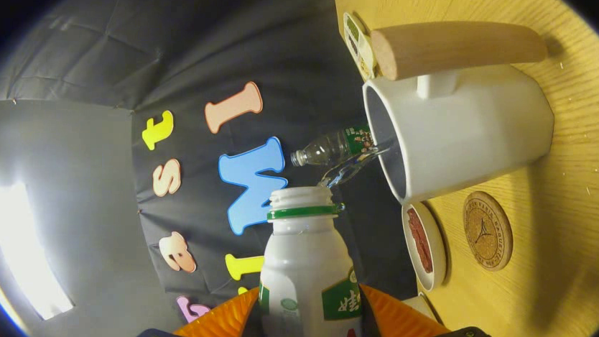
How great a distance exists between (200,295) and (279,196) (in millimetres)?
1148

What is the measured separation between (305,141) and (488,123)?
2.371 ft

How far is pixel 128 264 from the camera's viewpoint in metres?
1.143

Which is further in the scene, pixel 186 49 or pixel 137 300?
pixel 137 300

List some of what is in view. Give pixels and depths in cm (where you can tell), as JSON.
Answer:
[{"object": "clear plastic bottle", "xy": [332, 147]}, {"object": "small white dish", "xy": [424, 244]}, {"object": "white bottle", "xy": [312, 307], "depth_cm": 8.6}, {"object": "white cup", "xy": [467, 131], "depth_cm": 8.4}, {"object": "wooden table", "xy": [596, 163]}, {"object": "round cork coaster", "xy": [487, 231], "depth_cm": 16.9}]

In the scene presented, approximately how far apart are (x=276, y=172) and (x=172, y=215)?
0.576m

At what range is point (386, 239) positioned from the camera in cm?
70.2

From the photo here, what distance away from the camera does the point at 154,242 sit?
1.014m

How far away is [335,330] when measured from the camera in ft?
0.269

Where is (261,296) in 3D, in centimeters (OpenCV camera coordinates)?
(-2.1, 7.3, 10.1)

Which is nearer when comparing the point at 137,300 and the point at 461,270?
the point at 461,270

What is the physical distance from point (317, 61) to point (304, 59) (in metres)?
0.051

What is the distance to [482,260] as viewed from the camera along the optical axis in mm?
178

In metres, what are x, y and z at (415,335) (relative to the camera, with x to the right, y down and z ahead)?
(0.046, 0.076, 0.063)

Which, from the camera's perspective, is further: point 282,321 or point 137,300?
point 137,300

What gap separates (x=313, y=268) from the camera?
0.304ft

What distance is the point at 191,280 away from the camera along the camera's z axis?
0.926 meters

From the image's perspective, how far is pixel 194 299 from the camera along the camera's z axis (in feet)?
3.005
